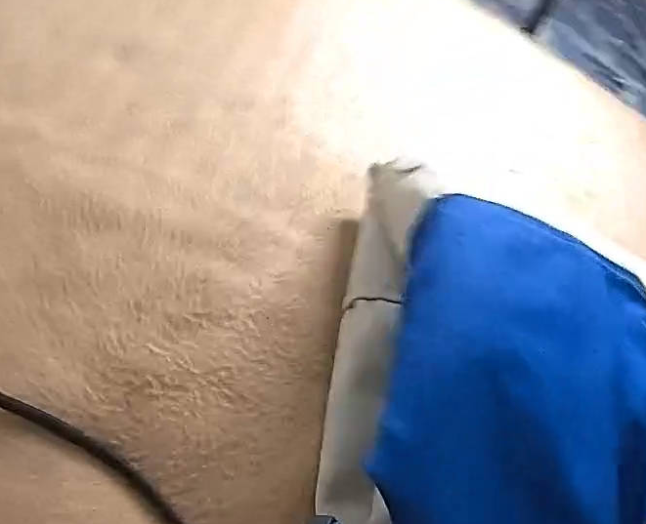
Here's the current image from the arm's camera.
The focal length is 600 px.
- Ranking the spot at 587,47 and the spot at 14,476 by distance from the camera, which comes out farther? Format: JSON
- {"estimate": "spot at 587,47"}
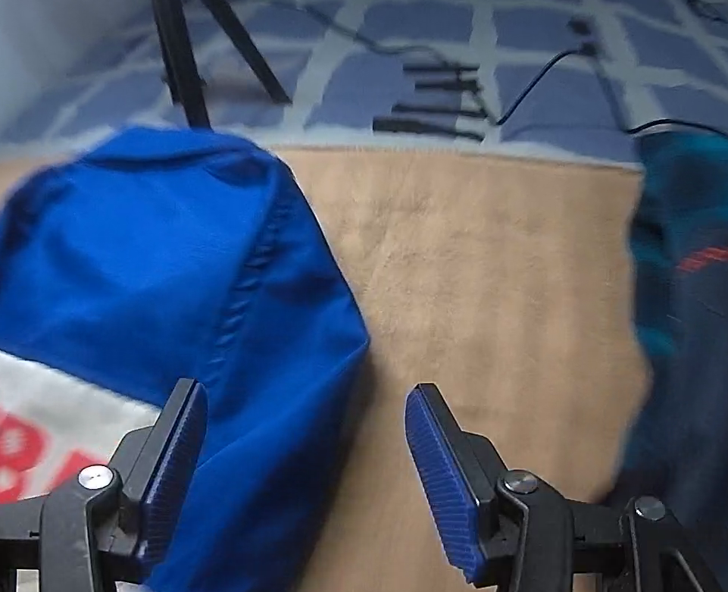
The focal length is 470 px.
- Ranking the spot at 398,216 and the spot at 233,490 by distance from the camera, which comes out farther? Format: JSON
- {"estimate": "spot at 398,216"}
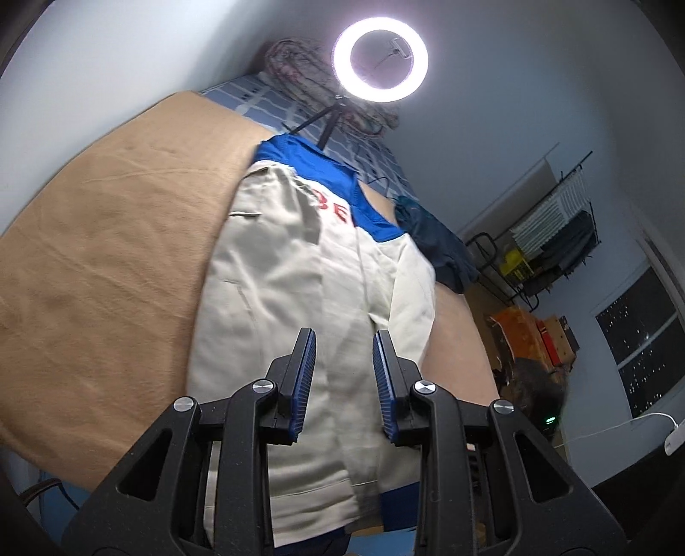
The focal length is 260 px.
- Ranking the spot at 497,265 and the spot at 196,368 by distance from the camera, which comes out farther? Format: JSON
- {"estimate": "spot at 497,265"}
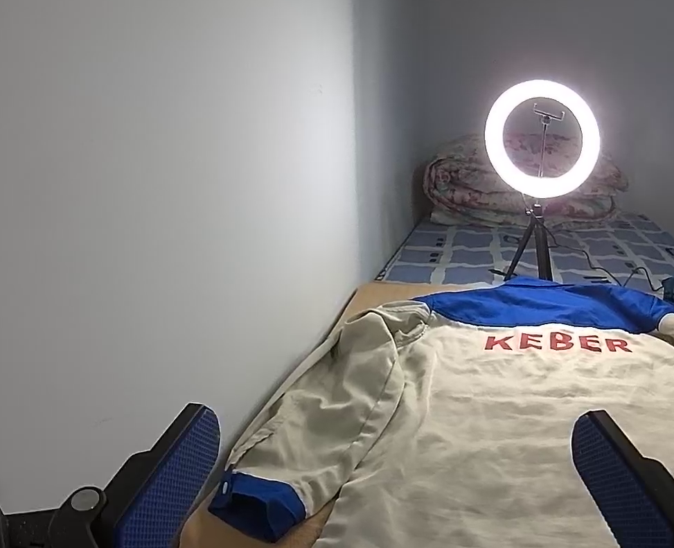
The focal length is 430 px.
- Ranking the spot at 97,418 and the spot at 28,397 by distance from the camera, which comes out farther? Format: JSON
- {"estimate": "spot at 97,418"}
